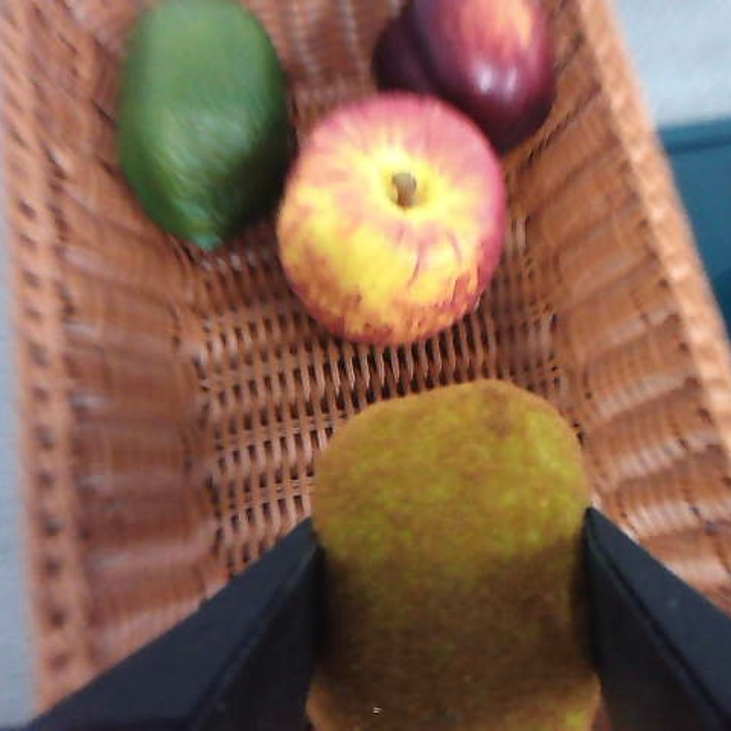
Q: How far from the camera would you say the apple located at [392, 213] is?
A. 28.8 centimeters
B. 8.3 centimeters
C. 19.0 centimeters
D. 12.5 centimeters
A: C. 19.0 centimeters
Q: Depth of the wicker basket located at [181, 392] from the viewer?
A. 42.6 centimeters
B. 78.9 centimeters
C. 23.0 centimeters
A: C. 23.0 centimeters
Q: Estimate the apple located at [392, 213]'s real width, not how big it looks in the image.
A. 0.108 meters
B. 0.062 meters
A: B. 0.062 meters
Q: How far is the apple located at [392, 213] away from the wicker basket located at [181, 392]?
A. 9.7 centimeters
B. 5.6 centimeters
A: A. 9.7 centimeters
